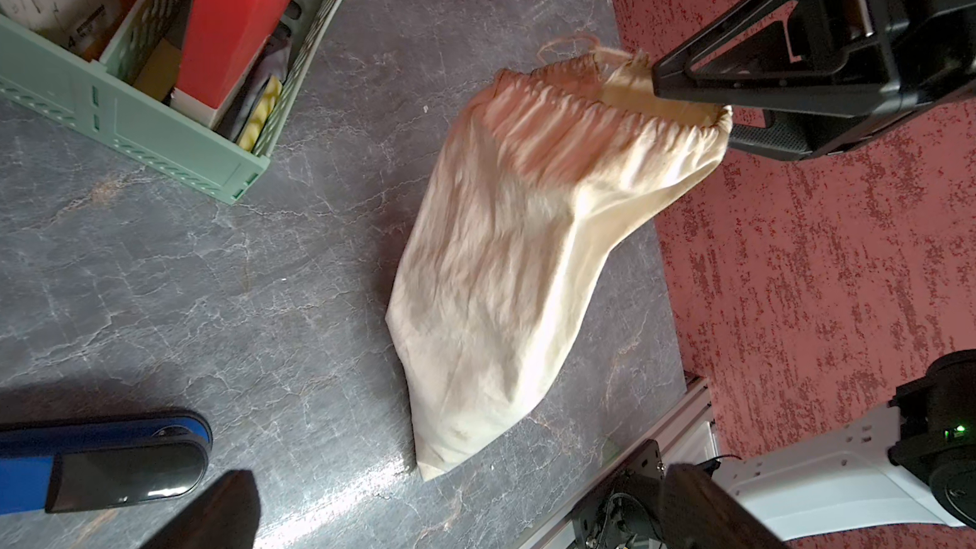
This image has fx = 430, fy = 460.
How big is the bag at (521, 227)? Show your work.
True span: about 25.1 cm
Opposite edges: (407, 380), (647, 60)
Apparent span = sqrt((647 - 407)^2 + (380 - 60)^2) = 400 px
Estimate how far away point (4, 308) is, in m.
0.229
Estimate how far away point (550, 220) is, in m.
0.218
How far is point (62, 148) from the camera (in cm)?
25.3
